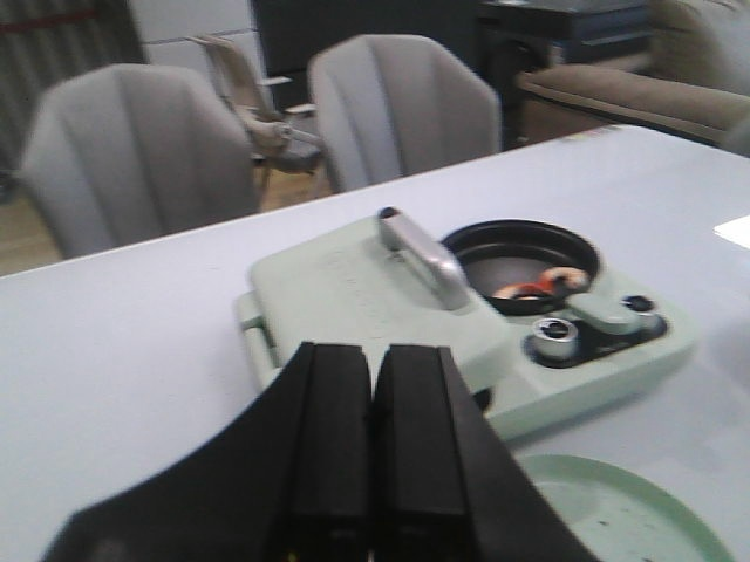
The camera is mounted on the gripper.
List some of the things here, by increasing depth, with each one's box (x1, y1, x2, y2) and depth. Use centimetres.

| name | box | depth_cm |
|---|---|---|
| green plate | [519, 455, 734, 562] | 40.5 |
| light green toy stove | [238, 208, 696, 438] | 49.5 |
| black frying pan | [443, 220, 600, 315] | 64.7 |
| grey chair | [18, 64, 259, 258] | 137.9 |
| beige sofa cushion | [518, 64, 750, 145] | 149.7 |
| grey chair | [309, 35, 500, 191] | 150.0 |

